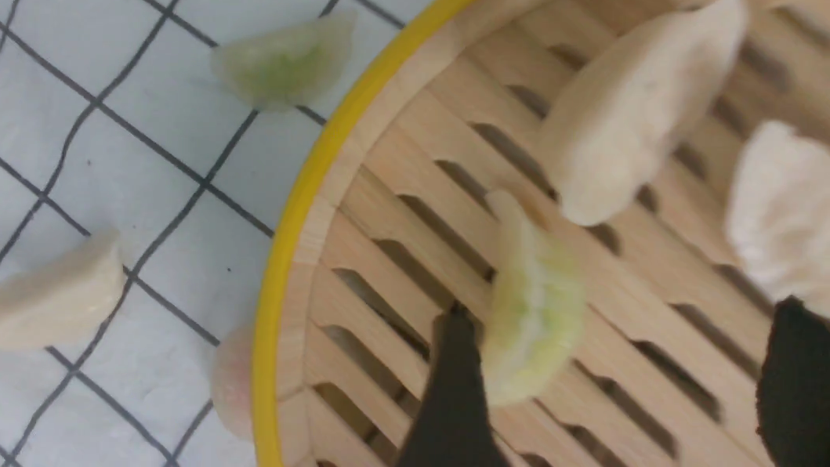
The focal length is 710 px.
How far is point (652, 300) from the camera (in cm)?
18.1
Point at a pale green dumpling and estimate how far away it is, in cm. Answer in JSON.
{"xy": [281, 66], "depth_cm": 22.7}
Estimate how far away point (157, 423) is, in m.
0.243
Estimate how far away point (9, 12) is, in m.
0.268
